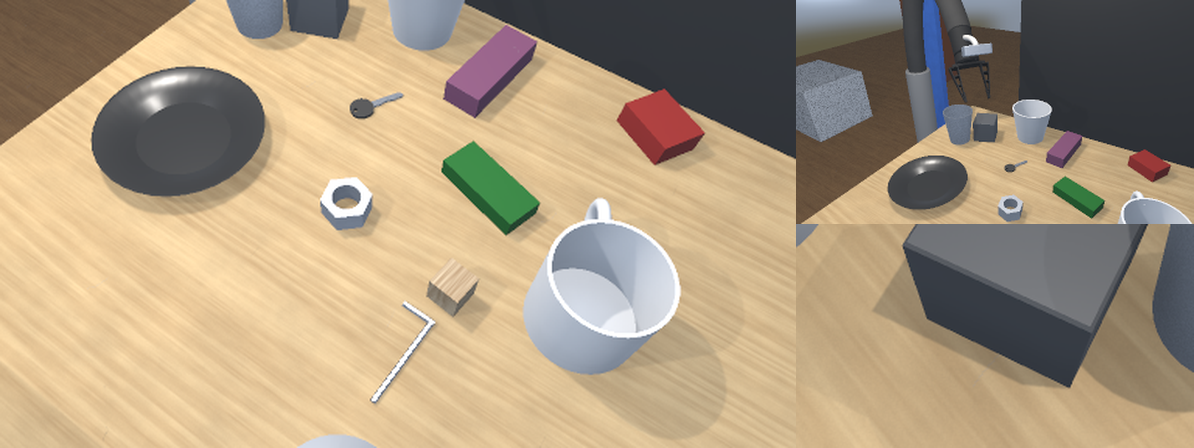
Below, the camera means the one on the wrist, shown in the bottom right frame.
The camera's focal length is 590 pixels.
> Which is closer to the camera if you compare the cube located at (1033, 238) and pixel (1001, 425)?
The cube located at (1033, 238)
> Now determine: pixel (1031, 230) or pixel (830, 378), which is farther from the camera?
Pixel (830, 378)
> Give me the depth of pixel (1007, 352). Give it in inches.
7.1 inches
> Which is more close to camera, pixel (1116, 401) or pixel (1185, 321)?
Pixel (1185, 321)
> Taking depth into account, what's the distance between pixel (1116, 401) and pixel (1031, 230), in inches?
2.6 inches
